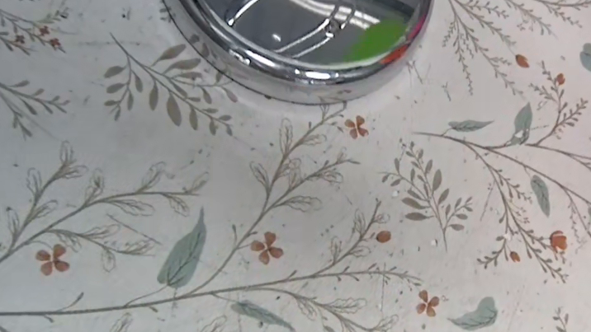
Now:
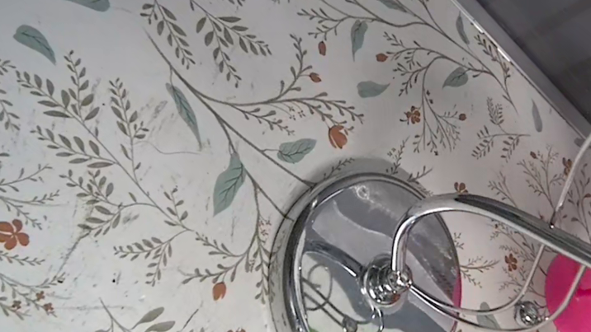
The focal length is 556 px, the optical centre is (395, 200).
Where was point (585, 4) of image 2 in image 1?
out of view
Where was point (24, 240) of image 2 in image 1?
out of view
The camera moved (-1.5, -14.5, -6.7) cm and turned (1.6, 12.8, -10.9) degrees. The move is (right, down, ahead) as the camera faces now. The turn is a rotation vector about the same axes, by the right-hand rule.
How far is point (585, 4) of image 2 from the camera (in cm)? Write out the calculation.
In image 1: out of view, so can't triangulate
Depth ≈ 50.5 cm
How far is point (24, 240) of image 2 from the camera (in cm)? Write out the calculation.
In image 1: out of view, so can't triangulate
Depth ≈ 28.3 cm
